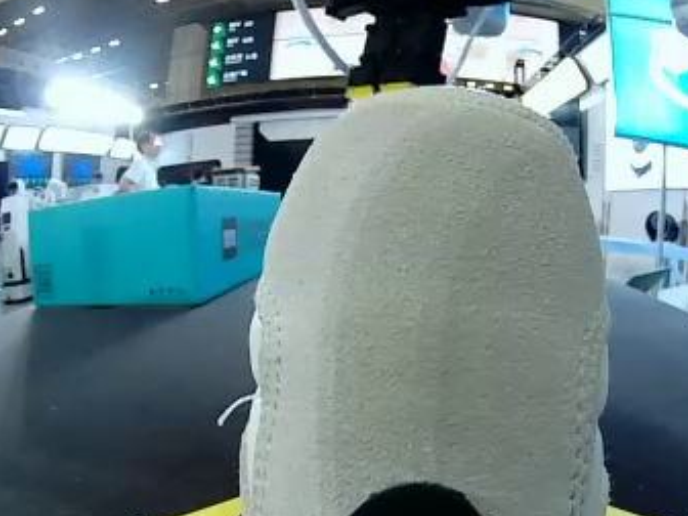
what is the distance from camera to the surface at (x=125, y=220) minus the distance to the surface at (x=603, y=433)
I need it in cm. A rough figure will do.
31
How far is the surface at (x=359, y=334) from the surface at (x=603, y=433), in cm? A rough figure will do.
18
In this picture, how far from the camera is the surface at (x=359, y=334), in cm? A rough figure will do.
7
